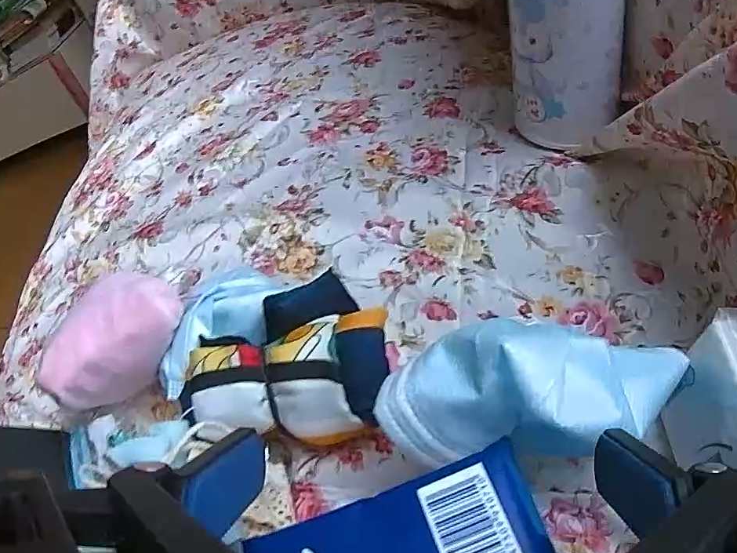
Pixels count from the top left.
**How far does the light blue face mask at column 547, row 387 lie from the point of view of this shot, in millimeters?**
Roughly 151 mm from the viewpoint.

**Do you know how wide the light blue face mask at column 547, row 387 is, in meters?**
Around 0.039 m across.

